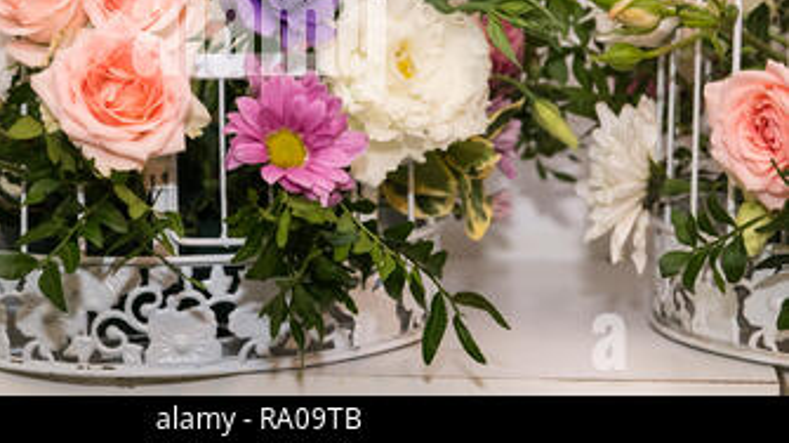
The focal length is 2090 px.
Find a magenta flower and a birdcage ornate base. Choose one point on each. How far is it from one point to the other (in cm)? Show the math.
Magenta flower: pixel (295, 137), depth: about 84.2 cm
Birdcage ornate base: pixel (133, 321), depth: about 87.8 cm
Offset across the image: about 10.3 cm
Depth offset = 87.8 - 84.2 = 3.6 cm
Straight-line distance = sqrt(offset across the image^2 + depth offset^2) = sqrt(10.3^2 + 3.6^2) = 10.9 cm
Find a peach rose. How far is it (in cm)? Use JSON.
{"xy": [121, 97], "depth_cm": 84.0}
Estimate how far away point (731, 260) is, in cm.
87.0
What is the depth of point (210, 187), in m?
0.90
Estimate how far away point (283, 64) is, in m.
0.87
